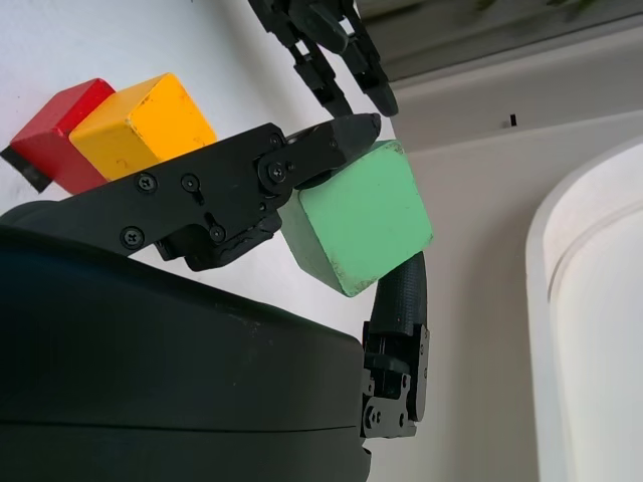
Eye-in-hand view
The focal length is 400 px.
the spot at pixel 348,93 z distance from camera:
67cm
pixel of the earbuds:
not in this picture
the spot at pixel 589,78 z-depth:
143cm
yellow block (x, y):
151,113
